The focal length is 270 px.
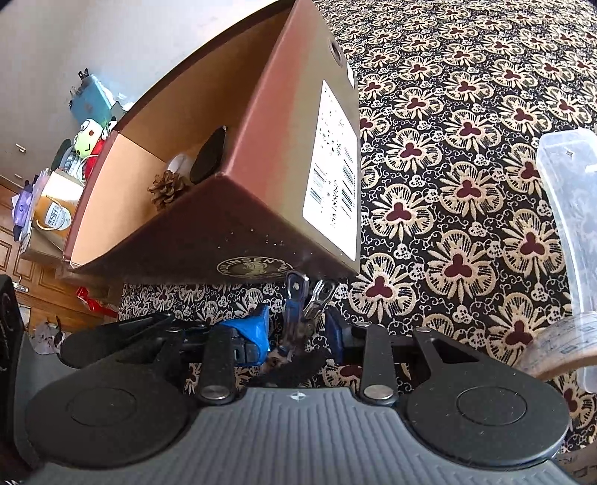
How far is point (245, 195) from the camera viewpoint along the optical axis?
89 mm

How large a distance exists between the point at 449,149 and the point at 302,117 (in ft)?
0.354

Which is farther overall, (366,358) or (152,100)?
(152,100)

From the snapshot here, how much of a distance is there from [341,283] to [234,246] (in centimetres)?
7.7

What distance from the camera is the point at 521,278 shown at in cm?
11.4

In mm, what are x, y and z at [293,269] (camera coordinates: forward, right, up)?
(150, -3, -14)

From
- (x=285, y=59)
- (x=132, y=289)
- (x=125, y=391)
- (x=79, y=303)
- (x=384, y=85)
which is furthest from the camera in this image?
(x=79, y=303)

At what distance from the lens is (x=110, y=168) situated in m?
0.306

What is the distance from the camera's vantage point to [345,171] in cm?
16.0

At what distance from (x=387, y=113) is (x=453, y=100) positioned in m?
0.056

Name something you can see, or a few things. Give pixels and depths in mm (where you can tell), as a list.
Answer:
- tape roll (559, 347)
- clear plastic container (566, 209)
- plush frog (87, 135): 617 mm

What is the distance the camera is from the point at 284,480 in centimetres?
3.3

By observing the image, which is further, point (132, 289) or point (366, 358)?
point (132, 289)

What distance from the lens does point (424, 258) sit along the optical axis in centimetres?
15.0

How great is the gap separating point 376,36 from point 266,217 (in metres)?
0.292

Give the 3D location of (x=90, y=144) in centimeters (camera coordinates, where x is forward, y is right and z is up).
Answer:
(63.0, -63.2, 30.1)

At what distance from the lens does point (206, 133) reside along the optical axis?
324mm

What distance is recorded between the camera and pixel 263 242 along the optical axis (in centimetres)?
12.0
